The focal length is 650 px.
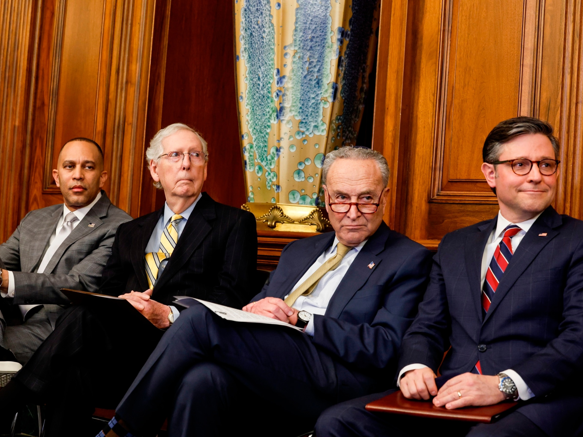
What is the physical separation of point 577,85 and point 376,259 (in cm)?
115

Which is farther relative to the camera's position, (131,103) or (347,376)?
(131,103)

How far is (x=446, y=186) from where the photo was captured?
2806 mm

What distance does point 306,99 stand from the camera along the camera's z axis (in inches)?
122

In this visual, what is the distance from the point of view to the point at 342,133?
3.12 m

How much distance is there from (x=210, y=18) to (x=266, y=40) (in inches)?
32.5

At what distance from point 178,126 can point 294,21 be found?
2.55 feet

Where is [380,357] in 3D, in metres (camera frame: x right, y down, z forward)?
(0.26, 0.41, 1.92)

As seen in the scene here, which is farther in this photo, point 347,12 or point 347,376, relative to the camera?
point 347,12

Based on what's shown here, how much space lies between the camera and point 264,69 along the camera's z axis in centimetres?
316

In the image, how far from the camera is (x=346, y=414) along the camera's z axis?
166 cm

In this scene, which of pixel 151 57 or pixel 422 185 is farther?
pixel 151 57

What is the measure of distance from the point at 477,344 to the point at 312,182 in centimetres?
144

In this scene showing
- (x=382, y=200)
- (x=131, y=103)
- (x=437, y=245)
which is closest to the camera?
(x=382, y=200)

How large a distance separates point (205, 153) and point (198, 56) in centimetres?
119

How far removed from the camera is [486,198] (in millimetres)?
2704

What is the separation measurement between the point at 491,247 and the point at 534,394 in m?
0.53

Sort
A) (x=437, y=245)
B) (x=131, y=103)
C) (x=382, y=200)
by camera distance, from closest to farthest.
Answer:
(x=382, y=200) → (x=437, y=245) → (x=131, y=103)

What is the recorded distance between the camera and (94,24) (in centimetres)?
359

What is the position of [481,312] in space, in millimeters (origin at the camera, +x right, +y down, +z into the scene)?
(536, 266, 1840)

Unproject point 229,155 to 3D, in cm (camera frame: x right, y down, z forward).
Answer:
(-37, -38, 394)

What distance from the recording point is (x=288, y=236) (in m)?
2.99

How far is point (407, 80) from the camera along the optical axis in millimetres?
2875
